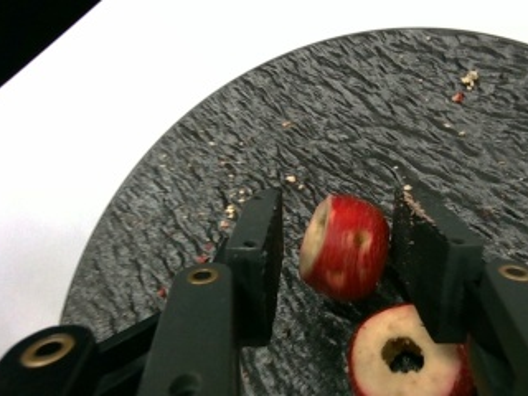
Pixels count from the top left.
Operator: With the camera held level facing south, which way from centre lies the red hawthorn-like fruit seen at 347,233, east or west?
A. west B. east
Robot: A
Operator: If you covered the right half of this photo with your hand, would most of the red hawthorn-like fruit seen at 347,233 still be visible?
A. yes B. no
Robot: B
